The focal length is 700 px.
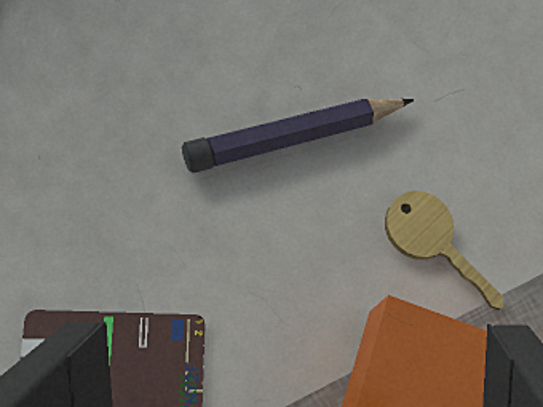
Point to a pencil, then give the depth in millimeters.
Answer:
(286, 133), 248 millimeters

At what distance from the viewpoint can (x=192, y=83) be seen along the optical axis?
0.261 metres

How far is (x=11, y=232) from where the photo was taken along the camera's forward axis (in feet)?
0.760

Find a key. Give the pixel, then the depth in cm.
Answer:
(433, 238), 24.6 cm

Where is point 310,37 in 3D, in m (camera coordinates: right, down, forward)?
(0.015, -0.063, 0.276)

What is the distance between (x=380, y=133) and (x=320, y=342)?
84 millimetres

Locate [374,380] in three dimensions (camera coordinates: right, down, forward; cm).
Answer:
(3.1, 5.3, 20.5)

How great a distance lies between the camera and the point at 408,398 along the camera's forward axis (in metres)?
0.204

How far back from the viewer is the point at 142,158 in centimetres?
24.8

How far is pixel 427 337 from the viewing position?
0.696 feet

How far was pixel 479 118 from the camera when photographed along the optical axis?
0.274 metres

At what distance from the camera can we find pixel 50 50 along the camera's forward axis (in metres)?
0.258

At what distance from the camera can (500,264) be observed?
25.2cm
